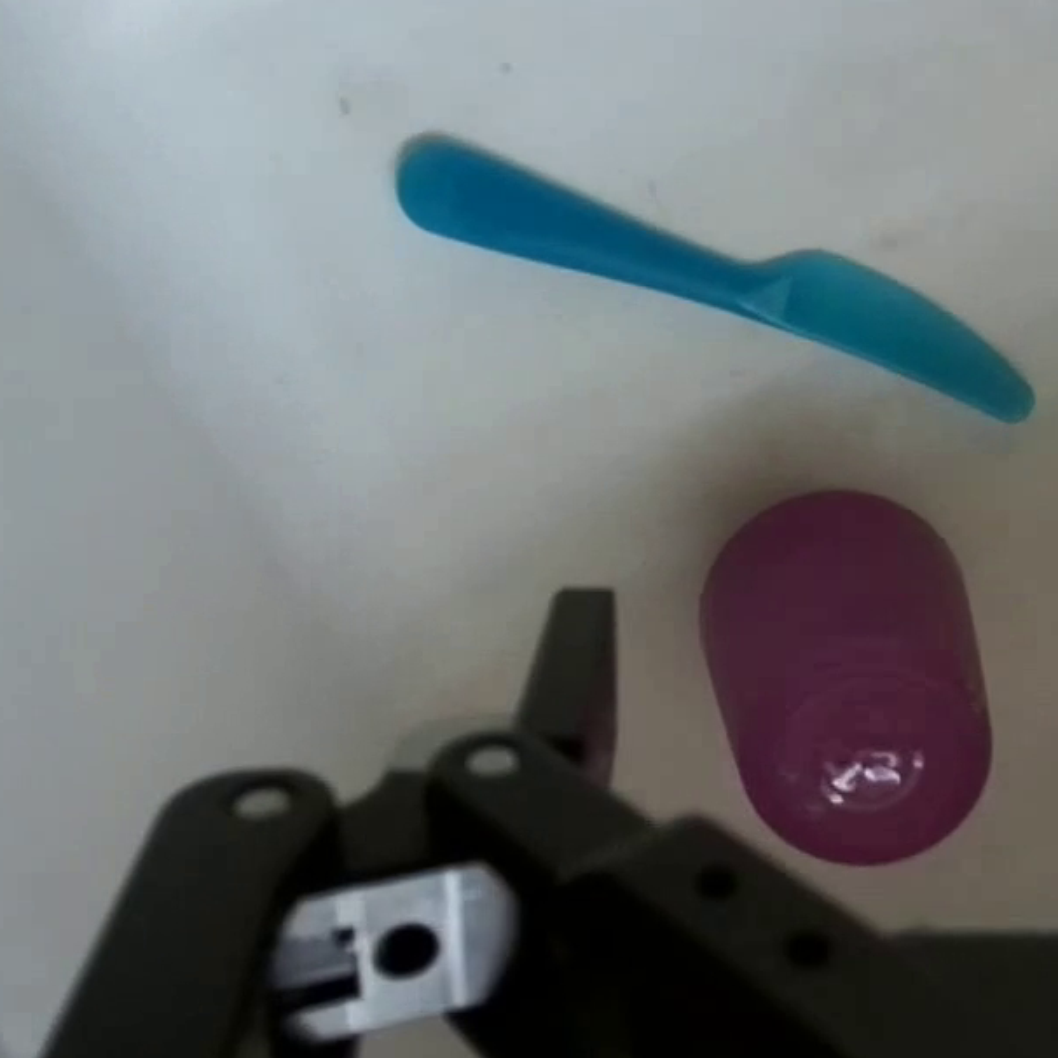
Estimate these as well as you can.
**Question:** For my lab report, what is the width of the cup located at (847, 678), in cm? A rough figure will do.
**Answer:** 6 cm, roughly.

